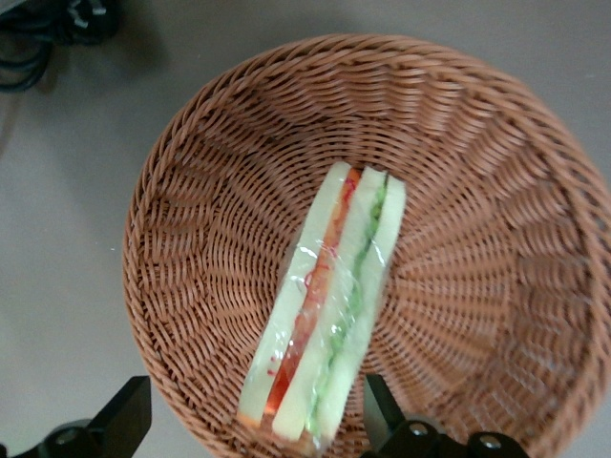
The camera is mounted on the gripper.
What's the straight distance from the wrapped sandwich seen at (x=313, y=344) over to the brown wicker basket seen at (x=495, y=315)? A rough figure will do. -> ~118 millimetres
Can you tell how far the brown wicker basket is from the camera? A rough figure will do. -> ~234 millimetres
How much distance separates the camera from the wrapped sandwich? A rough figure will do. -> ~218 millimetres
